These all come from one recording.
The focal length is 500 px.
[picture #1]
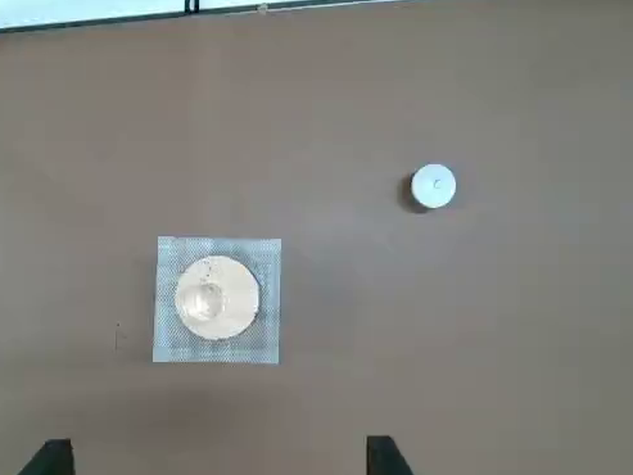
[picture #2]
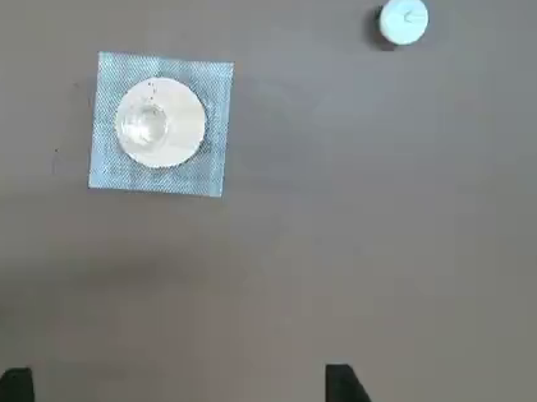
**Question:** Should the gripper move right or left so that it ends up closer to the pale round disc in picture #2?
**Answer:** left

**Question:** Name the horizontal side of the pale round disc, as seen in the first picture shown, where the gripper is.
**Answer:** right

